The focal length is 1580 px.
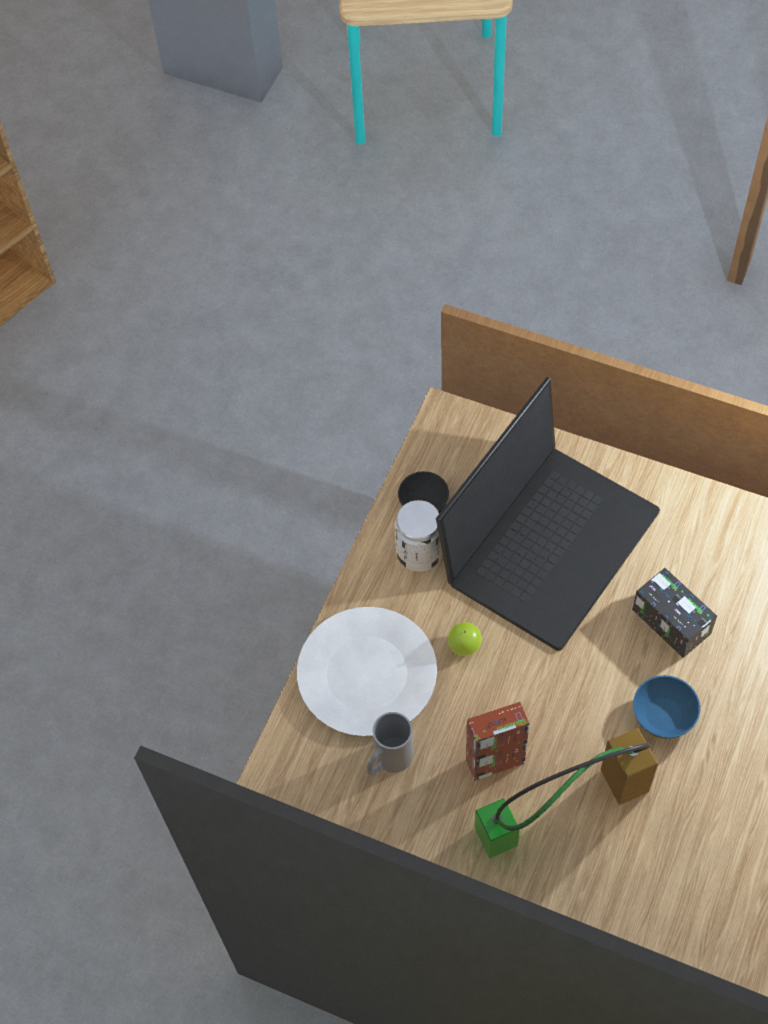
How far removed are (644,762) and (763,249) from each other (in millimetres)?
2022

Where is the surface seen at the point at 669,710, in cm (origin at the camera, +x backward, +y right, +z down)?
(-274.8, 49.7, 34.6)

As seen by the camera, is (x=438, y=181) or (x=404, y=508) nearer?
(x=404, y=508)

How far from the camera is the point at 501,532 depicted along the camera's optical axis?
2925 millimetres

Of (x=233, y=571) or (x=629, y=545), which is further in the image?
(x=233, y=571)

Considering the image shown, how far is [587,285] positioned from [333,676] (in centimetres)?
170.4

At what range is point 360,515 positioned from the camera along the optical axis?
12.476ft

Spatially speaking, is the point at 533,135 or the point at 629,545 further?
the point at 533,135

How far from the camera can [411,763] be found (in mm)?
2721

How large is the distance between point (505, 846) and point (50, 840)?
4.084 ft

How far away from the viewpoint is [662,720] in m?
2.739

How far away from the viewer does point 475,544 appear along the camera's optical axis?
288.5 centimetres

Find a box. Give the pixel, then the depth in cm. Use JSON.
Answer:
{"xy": [674, 612], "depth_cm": 276.1}

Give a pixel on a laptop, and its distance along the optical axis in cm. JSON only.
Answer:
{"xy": [538, 529], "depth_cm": 292.5}

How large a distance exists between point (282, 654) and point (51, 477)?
2.498 ft

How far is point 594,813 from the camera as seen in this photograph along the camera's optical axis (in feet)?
8.745

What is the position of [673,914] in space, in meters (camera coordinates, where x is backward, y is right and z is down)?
(-2.576, 0.473, 0.657)

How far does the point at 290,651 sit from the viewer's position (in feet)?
11.914

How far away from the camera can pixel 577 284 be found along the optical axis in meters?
4.123
